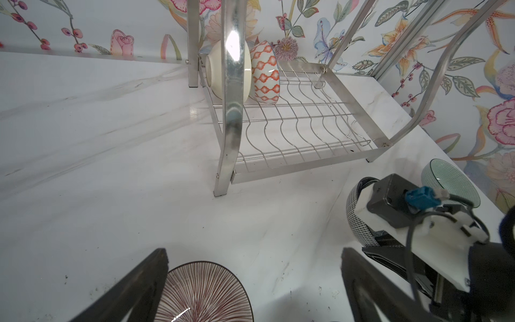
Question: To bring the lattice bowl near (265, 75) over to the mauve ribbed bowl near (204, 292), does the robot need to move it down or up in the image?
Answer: down

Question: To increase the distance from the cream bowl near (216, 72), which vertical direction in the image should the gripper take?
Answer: down

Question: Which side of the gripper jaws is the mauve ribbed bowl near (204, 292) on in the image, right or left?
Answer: left

